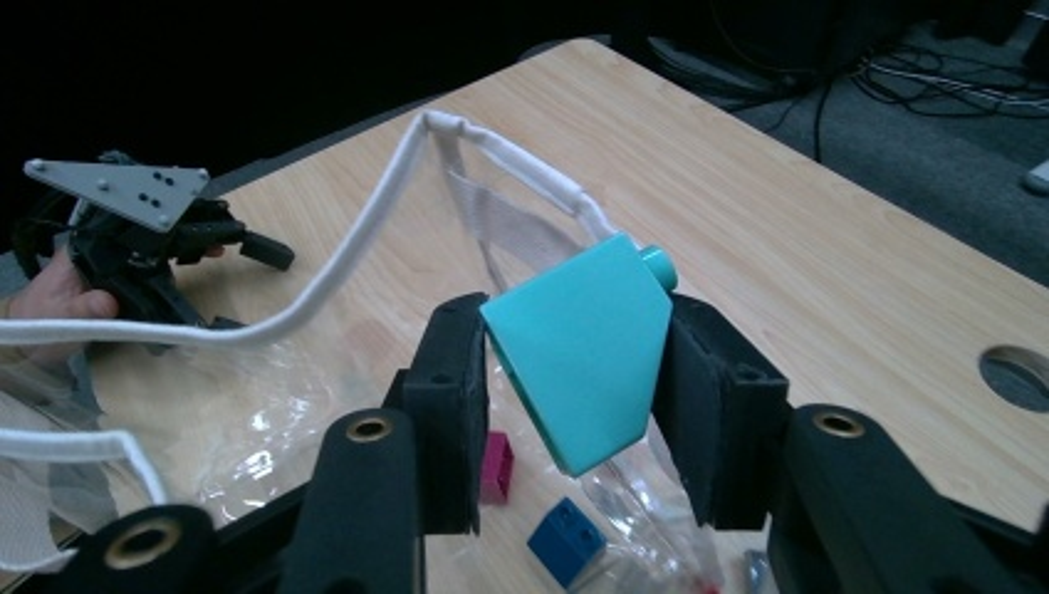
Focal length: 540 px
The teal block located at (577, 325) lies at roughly 9.3 cm from the camera.
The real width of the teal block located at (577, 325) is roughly 2.9 cm.
